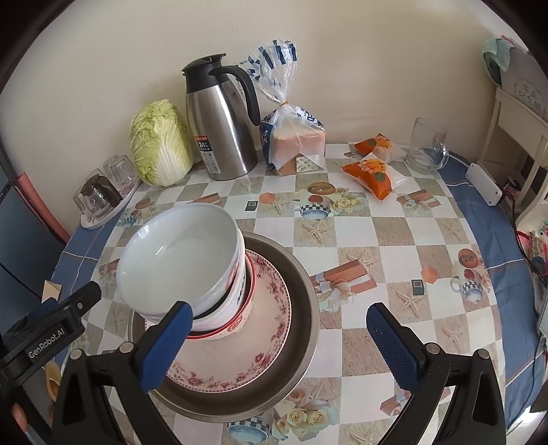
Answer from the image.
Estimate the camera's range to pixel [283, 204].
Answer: Looks like 37.4cm.
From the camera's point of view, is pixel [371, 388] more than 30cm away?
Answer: No
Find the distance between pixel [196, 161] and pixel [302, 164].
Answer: Around 30.1cm, point to point.
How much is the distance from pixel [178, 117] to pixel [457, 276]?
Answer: It comes to 61.5cm.
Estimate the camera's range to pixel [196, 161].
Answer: Roughly 51.5cm from the viewpoint.
